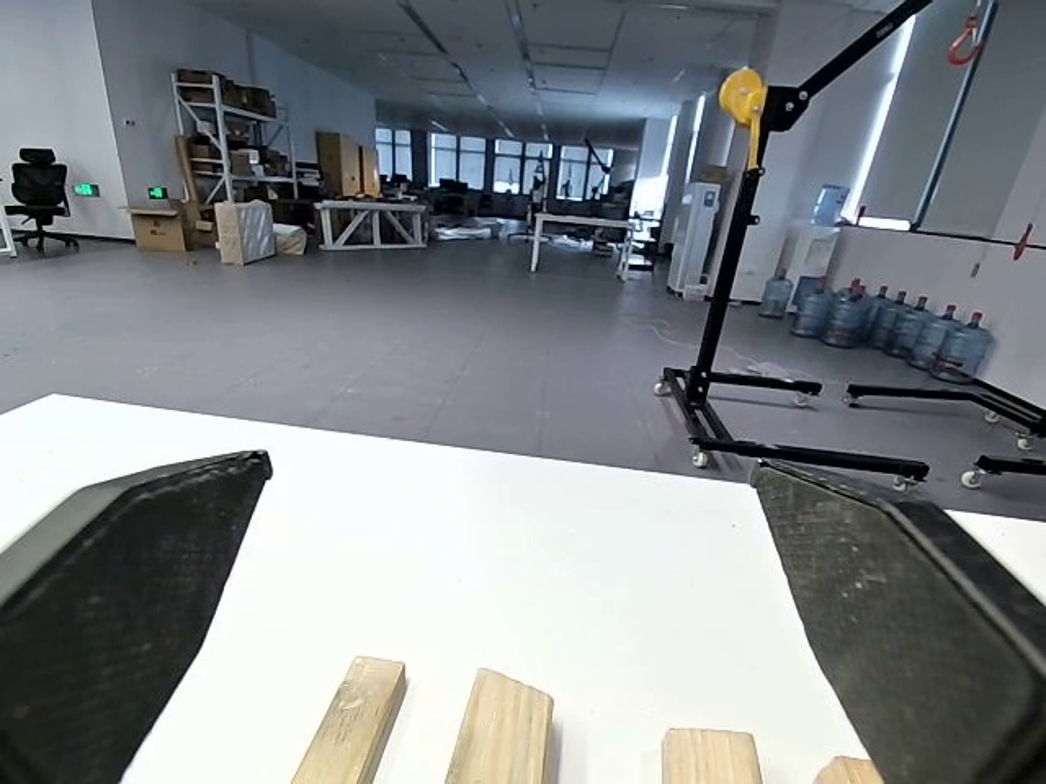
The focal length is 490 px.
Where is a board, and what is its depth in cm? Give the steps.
Pixel: (347, 747)
Endpoints: (326, 713), (386, 740)
Size in the image = sqrt((386 - 326)^2 + (740 - 713)^2) = 66 px
Actual size ≈ 2.8 cm
Distance = focal length * actual size / size in the image = 490 * 2.8 / 66 = 20.8 cm
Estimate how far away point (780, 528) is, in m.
0.087
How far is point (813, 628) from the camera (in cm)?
7.7
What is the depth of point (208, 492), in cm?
7.8
